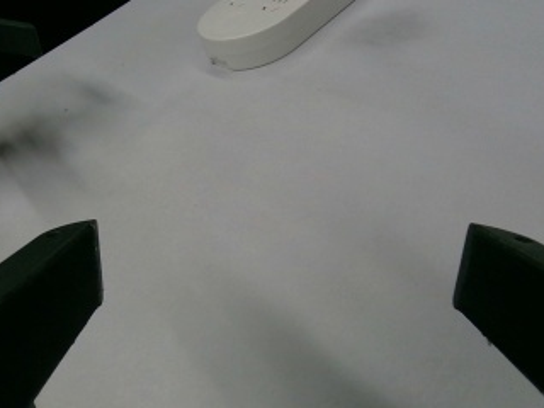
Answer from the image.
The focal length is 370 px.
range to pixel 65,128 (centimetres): 34.4
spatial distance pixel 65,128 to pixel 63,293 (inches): 12.9
